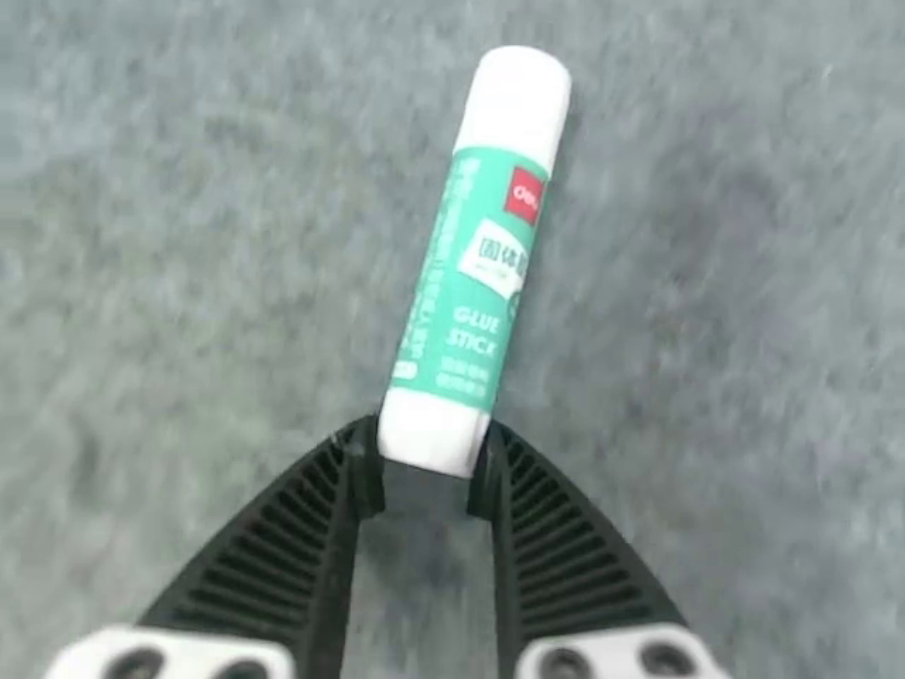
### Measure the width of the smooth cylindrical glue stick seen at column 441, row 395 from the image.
approximately 2.2 centimeters

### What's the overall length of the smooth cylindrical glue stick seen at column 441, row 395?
approximately 9.3 centimeters

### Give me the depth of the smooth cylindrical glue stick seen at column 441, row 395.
approximately 12.5 centimeters

